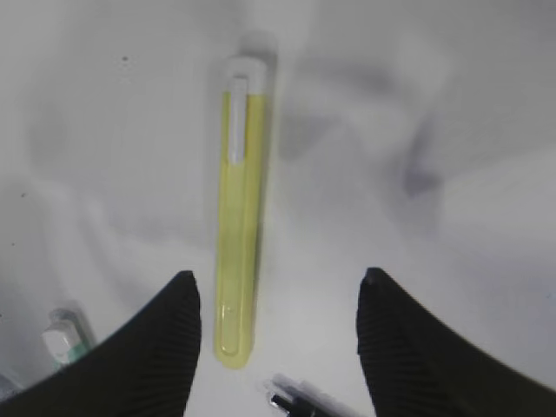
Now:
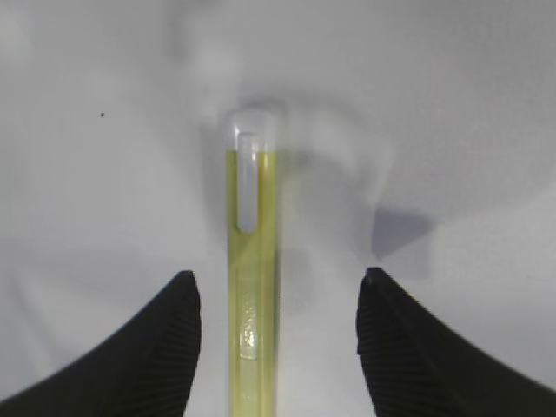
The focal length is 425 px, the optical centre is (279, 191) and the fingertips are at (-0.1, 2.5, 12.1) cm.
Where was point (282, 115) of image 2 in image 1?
[272, 61]
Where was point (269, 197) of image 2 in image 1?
[254, 135]
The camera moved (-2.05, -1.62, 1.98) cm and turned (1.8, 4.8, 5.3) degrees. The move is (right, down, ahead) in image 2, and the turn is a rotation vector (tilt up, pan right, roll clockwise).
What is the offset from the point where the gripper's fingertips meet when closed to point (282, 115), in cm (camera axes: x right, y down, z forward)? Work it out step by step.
In image 1: (272, 61)
Lens distortion: small
Without the rotation = (272, 61) rotated by (-1.8, -4.8, -5.3) degrees = (225, 78)
Parallax in x = 225 - 282 = -57 px
Pixels from centre = 225 - 279 = -54 px
Depth = (focal length * move right - pixels from centre * move ahead) / parallax = (425 * (-2.05) - (-54) * 1.98) / (-57) = (-871.25 - (-106.92)) / (-57) = -764.33 / (-57) = 13.4 cm
Right of the camera = (x - centre x) * depth / focal length = (282 - 279) * 13.4 / 425 = 0.1 cm
Down from the camera = (y - centre y) * depth / focal length = (115 - 191) * 13.4 / 425 = -2.4 cm
Offset = (right, down, depth) - fingertips = (0.1, -2.4, 13.4) - (-0.1, 2.5, 12.1) = (0.2, -4.9, 1.3) cm
Between the fingers? no
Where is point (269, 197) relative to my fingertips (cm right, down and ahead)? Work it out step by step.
In image 1: (254, 135)
Lens distortion: small
Without the rotation = (254, 135) rotated by (-1.8, -4.8, -5.3) degrees = (214, 152)
Parallax in x = 214 - 269 = -55 px
Pixels from centre = 214 - 279 = -65 px
Depth = (focal length * move right - pixels from centre * move ahead) / parallax = (425 * (-2.05) - (-65) * 1.98) / (-55) = (-871.25 - (-128.7)) / (-55) = -742.55 / (-55) = 13.5 cm
Right of the camera = (x - centre x) * depth / focal length = (269 - 279) * 13.5 / 425 = -0.3 cm
Down from the camera = (y - centre y) * depth / focal length = (197 - 191) * 13.5 / 425 = 0.2 cm
Offset = (right, down, depth) - fingertips = (-0.3, 0.2, 13.5) - (-0.1, 2.5, 12.1) = (-0.2, -2.3, 1.4) cm
Between the fingers? no
